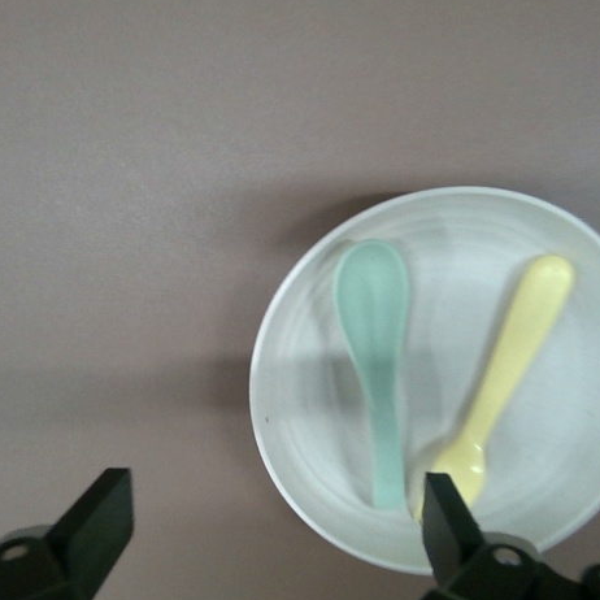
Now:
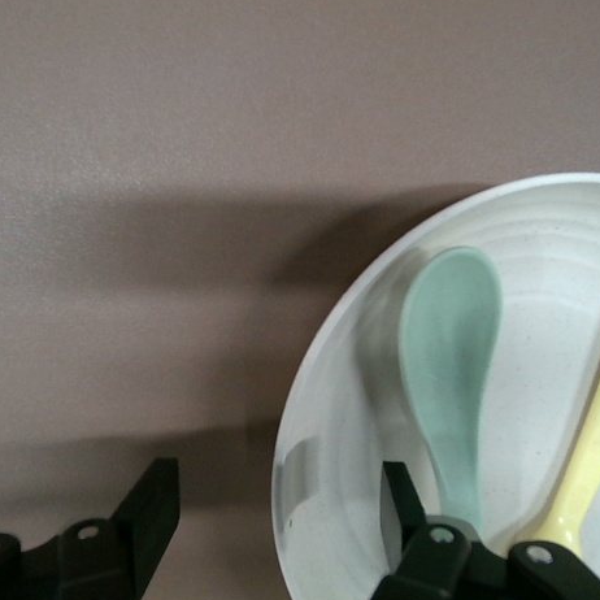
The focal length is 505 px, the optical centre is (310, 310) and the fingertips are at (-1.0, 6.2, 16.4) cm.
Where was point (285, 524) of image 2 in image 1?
[262, 420]
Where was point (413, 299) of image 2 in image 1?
[340, 276]
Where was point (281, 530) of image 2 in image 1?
[256, 421]
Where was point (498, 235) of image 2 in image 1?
[413, 229]
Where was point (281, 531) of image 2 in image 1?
[256, 422]
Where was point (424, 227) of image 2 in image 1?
[344, 226]
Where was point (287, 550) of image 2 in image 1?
[264, 438]
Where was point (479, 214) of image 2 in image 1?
[392, 215]
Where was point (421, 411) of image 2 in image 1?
[355, 356]
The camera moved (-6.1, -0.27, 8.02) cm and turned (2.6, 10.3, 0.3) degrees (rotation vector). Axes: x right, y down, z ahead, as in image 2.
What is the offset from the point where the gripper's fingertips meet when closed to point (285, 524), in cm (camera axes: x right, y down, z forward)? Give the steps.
Match in image 1: (262, 420)
Lens distortion: small
Without the rotation = (262, 420) rotated by (-2.6, -10.3, -0.3) degrees = (167, 449)
Shift in x = 167 - 285 = -118 px
Pixels from centre = 167 - 310 = -143 px
Depth = (focal length * move right - pixels from centre * move ahead) / shift = (505 * (-6.1) - (-143) * 8.02) / (-118) = (-3080.5 - (-1146.86)) / (-118) = -1933.64 / (-118) = 16.4 cm
Right of the camera = (x - centre x) * depth / focal length = (285 - 310) * 16.4 / 505 = -0.8 cm
Down from the camera = (y - centre y) * depth / focal length = (524 - 310) * 16.4 / 505 = 6.9 cm
Offset = (right, down, depth) - fingertips = (-0.8, 6.9, 16.4) - (-1.0, 6.2, 16.4) = (0.2, 0.7, 0.0) cm
Would the fingertips close on that exact spot? yes
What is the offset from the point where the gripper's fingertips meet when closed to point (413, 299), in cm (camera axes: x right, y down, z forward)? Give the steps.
Match in image 1: (340, 276)
Lens distortion: small
Without the rotation = (340, 276) rotated by (-2.6, -10.3, -0.3) degrees = (249, 299)
Shift in x = 249 - 413 = -164 px
Pixels from centre = 249 - 310 = -61 px
Depth = (focal length * move right - pixels from centre * move ahead) / shift = (505 * (-6.1) - (-61) * 8.02) / (-164) = (-3080.5 - (-489.22)) / (-164) = -2591.28 / (-164) = 15.8 cm
Right of the camera = (x - centre x) * depth / focal length = (413 - 310) * 15.8 / 505 = 3.2 cm
Down from the camera = (y - centre y) * depth / focal length = (299 - 310) * 15.8 / 505 = -0.3 cm
Offset = (right, down, depth) - fingertips = (3.2, -0.3, 15.8) - (-1.0, 6.2, 16.4) = (4.2, -6.5, -0.6) cm
Would the fingertips close on that exact spot? no
